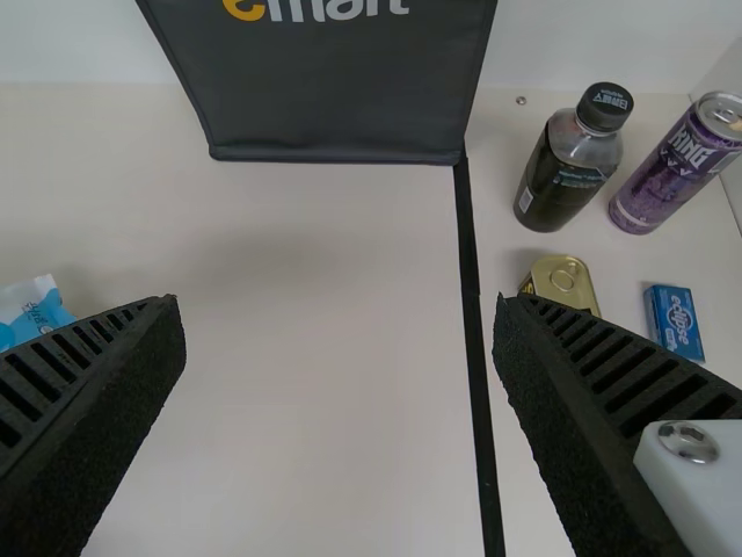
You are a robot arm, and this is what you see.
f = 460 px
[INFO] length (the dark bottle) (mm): 159
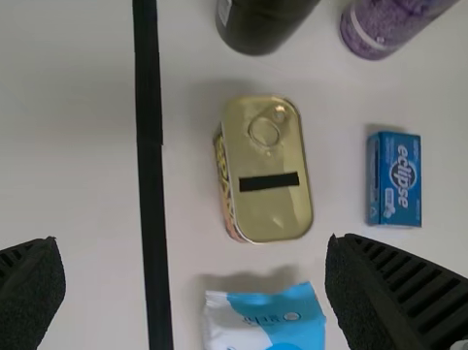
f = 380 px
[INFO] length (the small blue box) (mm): 76
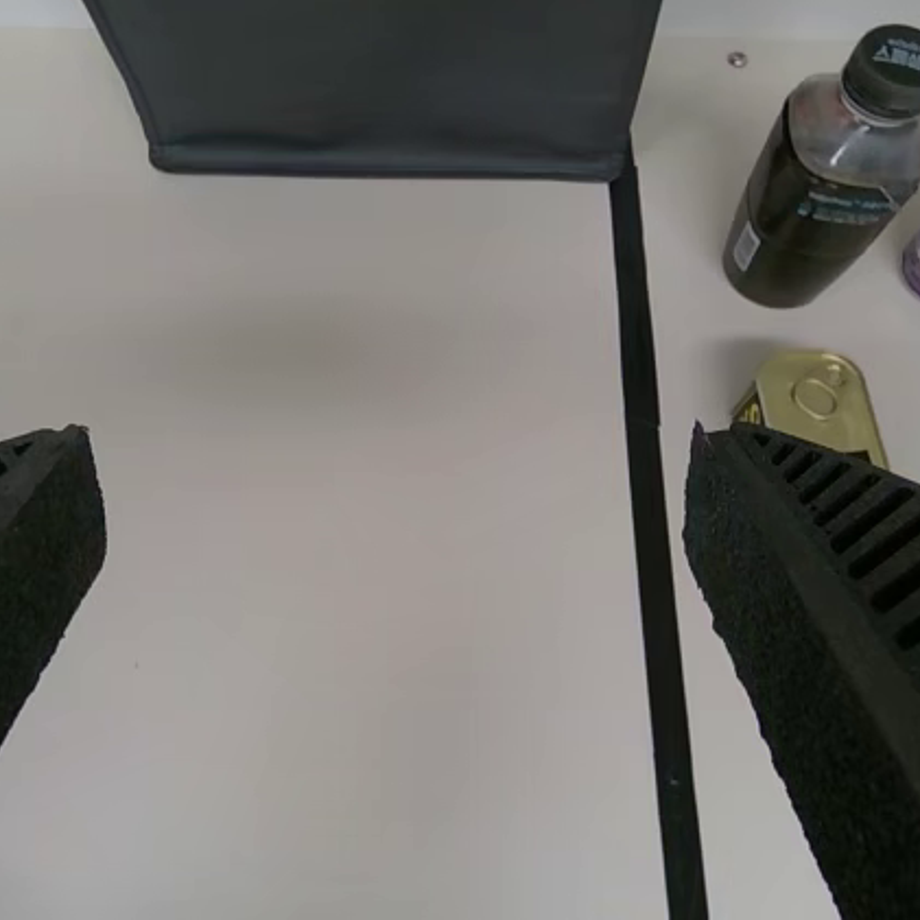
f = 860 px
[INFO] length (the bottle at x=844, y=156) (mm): 162
